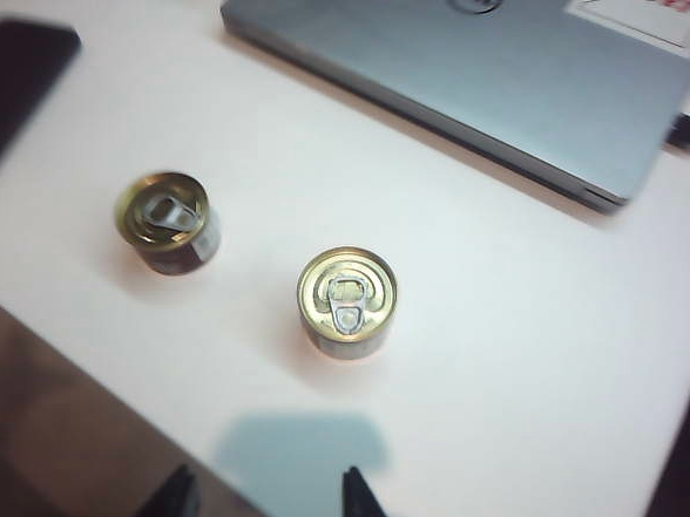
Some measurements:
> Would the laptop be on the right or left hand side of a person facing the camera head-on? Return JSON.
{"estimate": "left"}
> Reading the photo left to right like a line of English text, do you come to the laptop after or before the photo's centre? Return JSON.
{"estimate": "after"}
